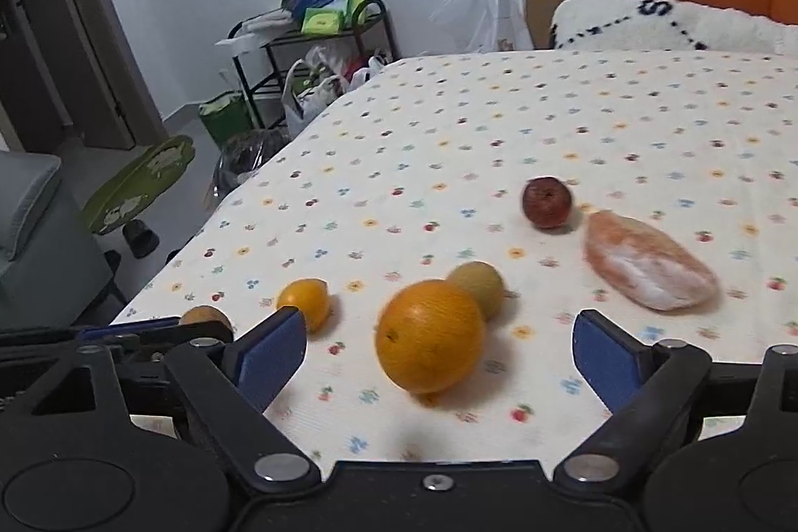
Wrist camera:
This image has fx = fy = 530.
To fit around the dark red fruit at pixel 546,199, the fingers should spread 2.5 cm.
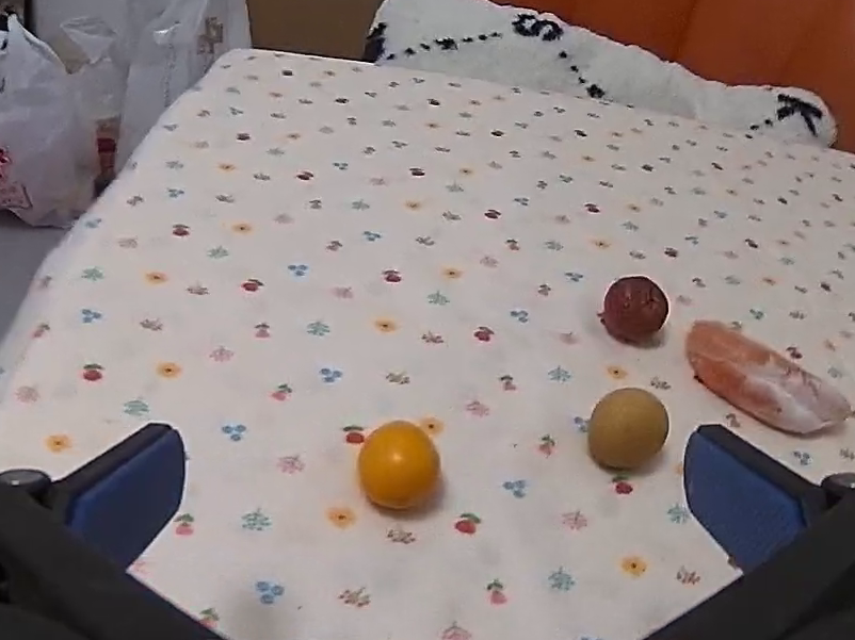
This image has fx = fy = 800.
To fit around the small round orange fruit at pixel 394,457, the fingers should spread 2.4 cm.
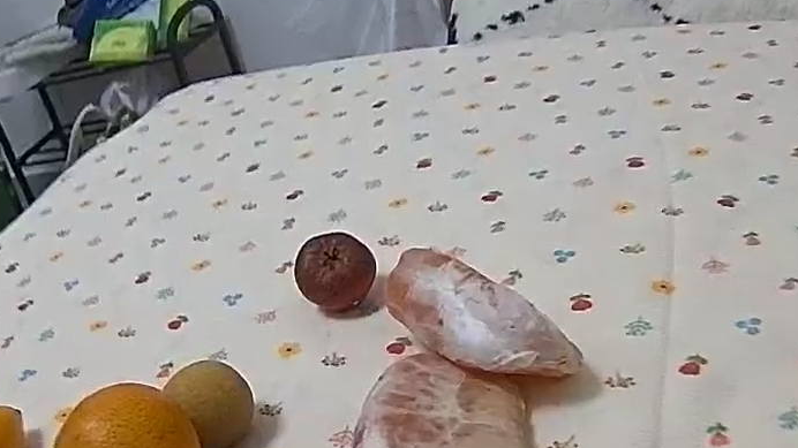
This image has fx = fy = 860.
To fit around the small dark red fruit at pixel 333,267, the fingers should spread 2.6 cm.
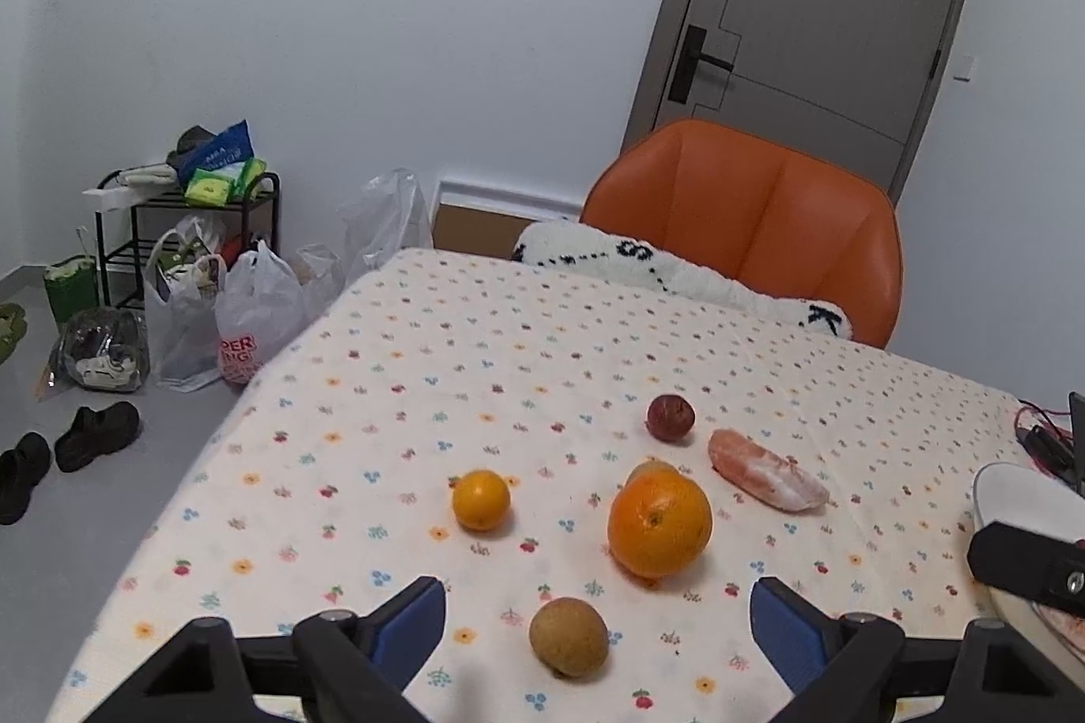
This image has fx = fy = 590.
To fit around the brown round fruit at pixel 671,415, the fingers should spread 2.6 cm.
